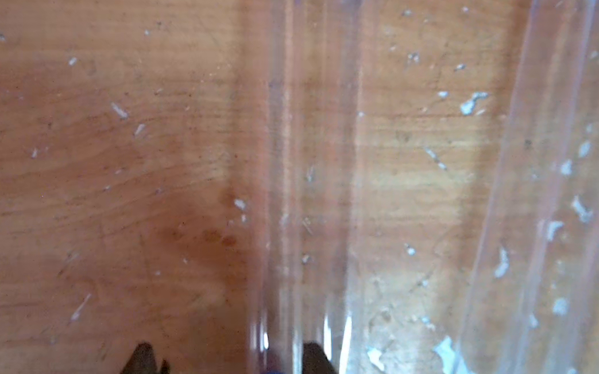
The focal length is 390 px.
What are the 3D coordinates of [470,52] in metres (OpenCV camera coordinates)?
(0.048, -0.037, 0.120)

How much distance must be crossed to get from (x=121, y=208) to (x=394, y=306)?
0.271 ft

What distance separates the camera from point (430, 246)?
123mm

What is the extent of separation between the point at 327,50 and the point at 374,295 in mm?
67

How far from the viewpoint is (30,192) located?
97 millimetres

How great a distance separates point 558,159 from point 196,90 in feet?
0.35

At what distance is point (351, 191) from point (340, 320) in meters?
0.04

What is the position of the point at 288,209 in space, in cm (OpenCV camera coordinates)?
(-0.4, 0.5, 11.3)

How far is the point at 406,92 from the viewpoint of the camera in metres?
0.12

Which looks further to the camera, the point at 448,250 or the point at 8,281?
the point at 448,250

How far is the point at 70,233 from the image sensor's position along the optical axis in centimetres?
10.0

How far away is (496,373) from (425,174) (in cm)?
5.9

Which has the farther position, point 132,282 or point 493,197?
point 493,197

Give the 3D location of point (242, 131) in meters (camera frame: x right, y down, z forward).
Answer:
(-0.017, -0.015, 0.108)

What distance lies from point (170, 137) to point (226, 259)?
0.119ft

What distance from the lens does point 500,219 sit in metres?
0.13

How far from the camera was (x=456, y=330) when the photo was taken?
0.13m

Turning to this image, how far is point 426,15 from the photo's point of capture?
0.380 ft

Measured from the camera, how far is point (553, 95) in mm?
126

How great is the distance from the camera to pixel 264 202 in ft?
0.36
